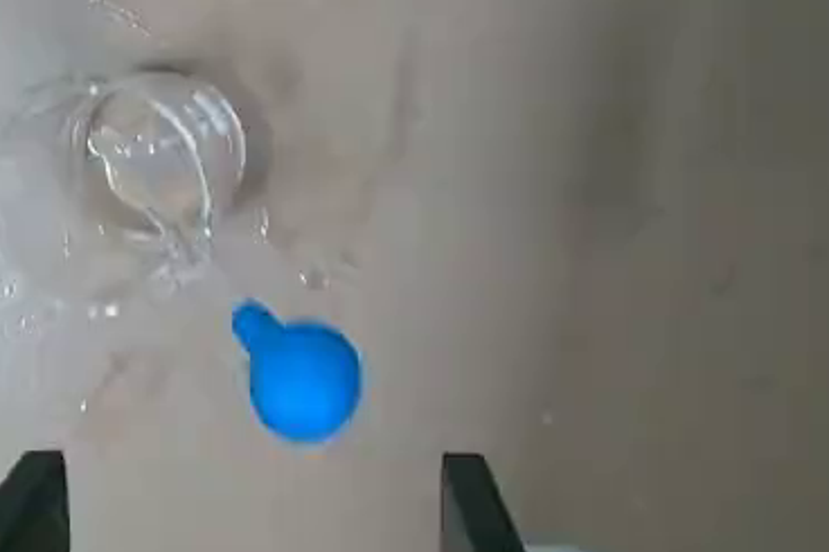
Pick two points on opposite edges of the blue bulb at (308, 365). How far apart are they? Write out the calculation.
True span ≈ 3.2 cm
Endpoints: (251, 380), (356, 353)
Span in pixels = sqrt((356 - 251)^2 + (380 - 353)^2) = 108 px
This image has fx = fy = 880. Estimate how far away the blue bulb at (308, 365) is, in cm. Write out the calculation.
Distance from the camera = focal length * true span / span in pixels = 880 * 3.2 / 108 = 26.1 cm
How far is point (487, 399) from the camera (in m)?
0.457
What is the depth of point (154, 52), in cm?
43.9
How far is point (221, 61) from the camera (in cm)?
43.8
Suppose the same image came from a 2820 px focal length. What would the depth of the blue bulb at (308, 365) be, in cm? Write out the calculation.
Distance from the camera = focal length * true span / span in pixels = 2820 * 3.2 / 108 = 83.6 cm
